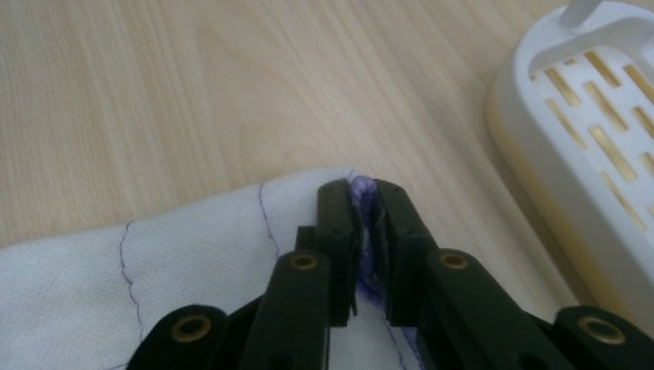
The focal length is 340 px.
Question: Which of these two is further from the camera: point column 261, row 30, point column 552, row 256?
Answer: point column 261, row 30

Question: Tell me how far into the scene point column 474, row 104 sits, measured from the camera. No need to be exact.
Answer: roughly 137 mm

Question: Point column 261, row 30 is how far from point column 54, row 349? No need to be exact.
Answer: roughly 148 mm

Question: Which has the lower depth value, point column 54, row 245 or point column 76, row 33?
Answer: point column 54, row 245

